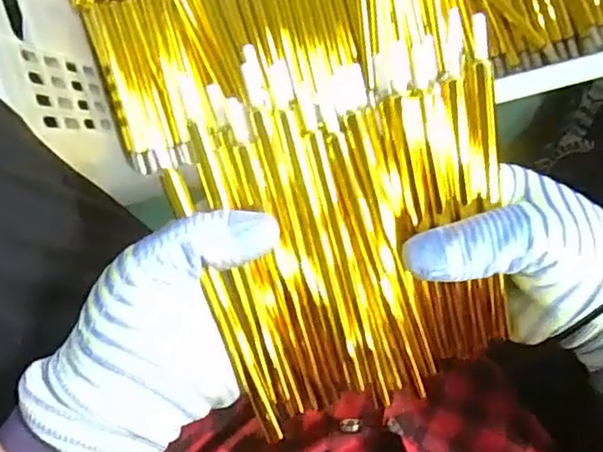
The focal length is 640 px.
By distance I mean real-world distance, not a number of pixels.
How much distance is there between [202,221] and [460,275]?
0.379 ft

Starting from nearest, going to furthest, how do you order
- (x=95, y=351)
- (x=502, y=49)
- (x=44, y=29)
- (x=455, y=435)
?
(x=95, y=351) → (x=455, y=435) → (x=44, y=29) → (x=502, y=49)

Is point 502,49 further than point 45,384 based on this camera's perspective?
Yes

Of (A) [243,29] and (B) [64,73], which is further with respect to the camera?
(A) [243,29]

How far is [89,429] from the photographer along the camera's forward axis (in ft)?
0.908

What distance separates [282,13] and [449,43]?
156mm

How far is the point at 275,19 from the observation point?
0.590 metres

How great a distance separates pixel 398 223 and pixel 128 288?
125mm

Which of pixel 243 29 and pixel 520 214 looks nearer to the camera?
pixel 520 214

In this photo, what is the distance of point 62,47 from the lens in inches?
21.28

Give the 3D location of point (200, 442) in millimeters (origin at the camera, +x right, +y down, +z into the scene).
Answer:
(-56, 122, 366)

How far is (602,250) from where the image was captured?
279mm

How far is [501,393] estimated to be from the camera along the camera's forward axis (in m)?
0.370

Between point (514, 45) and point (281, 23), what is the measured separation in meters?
0.214

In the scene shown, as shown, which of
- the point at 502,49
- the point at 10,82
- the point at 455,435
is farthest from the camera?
the point at 502,49

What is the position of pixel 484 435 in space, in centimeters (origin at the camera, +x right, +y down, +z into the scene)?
(10.3, 11.7, 35.2)

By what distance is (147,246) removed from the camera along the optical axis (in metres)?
0.265

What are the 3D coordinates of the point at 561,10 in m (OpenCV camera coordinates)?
(0.233, -0.192, 0.556)

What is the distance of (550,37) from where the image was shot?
0.562 m

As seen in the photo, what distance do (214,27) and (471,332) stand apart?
1.304ft

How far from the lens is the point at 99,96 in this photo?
579mm

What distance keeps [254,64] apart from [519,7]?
372 millimetres

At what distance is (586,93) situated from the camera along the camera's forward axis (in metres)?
0.635
